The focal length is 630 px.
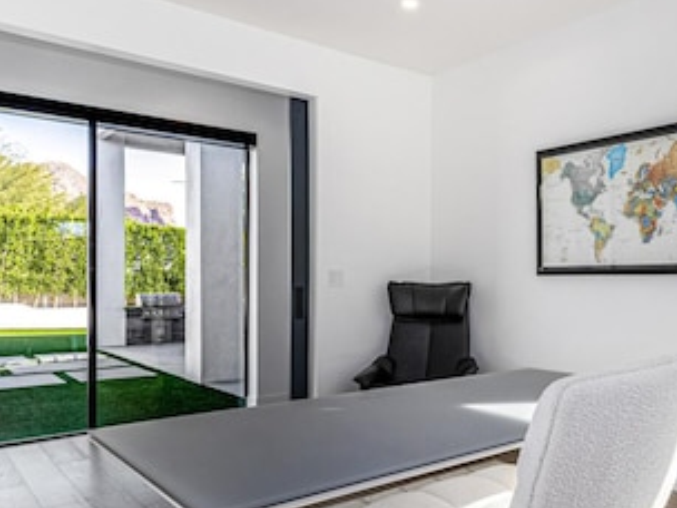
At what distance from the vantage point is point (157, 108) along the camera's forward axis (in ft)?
16.0

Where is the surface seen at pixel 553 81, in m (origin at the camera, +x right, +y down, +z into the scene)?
(1.35, -1.07, 3.79)

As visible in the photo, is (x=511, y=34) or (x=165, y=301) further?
(x=165, y=301)

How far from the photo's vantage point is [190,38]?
393 cm

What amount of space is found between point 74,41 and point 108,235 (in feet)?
5.04

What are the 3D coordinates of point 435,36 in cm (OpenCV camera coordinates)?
(65, -139, 408)

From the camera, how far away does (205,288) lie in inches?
207

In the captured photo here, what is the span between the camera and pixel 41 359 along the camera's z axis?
16.0 ft

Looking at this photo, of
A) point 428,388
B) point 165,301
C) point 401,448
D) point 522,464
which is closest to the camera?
point 522,464

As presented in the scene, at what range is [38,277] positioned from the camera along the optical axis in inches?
181

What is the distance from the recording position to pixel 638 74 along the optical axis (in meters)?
3.28

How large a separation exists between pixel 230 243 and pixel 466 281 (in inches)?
79.2

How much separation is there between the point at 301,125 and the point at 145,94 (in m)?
1.13

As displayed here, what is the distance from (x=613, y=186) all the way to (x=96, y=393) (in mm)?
3657

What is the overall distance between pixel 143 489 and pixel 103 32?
7.94 feet

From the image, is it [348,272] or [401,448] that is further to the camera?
[348,272]

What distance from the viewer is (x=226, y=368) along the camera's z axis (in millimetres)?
5379

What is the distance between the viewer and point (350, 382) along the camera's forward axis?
4482 millimetres

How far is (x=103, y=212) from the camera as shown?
4759 mm

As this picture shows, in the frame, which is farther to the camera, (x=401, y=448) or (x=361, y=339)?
(x=361, y=339)

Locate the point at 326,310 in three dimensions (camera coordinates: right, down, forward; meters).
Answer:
(-0.05, 0.40, 4.39)

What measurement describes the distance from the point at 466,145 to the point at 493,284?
3.39ft

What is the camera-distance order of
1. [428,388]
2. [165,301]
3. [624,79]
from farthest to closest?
[165,301] → [624,79] → [428,388]
